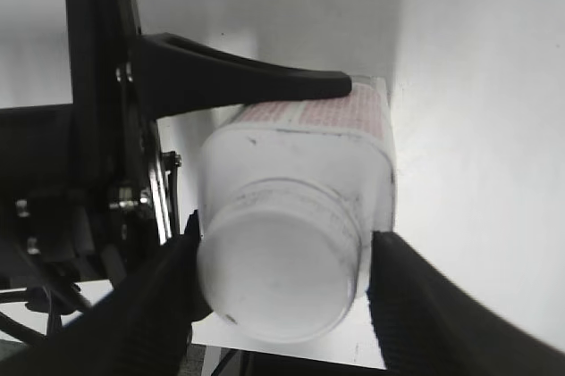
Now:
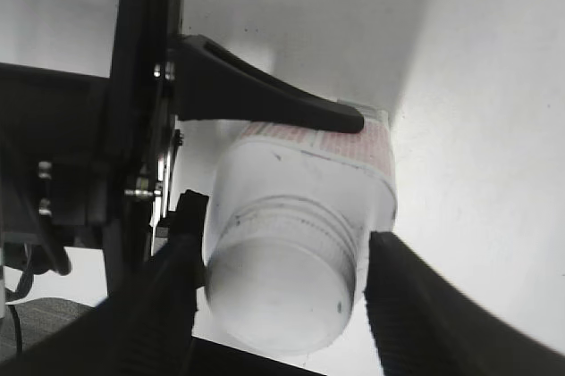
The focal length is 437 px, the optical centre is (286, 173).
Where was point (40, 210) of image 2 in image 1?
[29, 250]
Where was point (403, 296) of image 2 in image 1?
on the gripper
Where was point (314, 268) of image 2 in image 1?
[302, 251]
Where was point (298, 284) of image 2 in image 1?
[290, 272]
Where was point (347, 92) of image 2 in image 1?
[336, 65]
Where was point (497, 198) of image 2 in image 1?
[524, 142]
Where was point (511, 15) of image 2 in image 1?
out of view
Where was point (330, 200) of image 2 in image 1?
[315, 175]
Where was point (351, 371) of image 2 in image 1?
hidden
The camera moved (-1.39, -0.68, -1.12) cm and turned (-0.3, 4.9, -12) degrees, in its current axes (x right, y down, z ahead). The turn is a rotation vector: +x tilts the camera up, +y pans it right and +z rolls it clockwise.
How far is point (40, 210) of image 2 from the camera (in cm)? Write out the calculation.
In image 1: (29, 250)
Lens distortion: small
With the camera's turn undone = (29, 250) rotated by (0.3, -4.9, 12) degrees = (-35, 190)
Shift in x = -35 - 40 = -75 px
Pixels from centre = -35 - 286 = -321 px
Depth = (focal length * move right - pixels from centre * move ahead) / shift = (437 * (-1.39) - (-321) * (-1.12)) / (-75) = (-607.43 - 359.52) / (-75) = -966.95 / (-75) = 12.9 cm
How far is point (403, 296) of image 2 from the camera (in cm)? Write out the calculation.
In image 1: it moves with the camera, so can't triangulate
Depth ≈ 9.2 cm
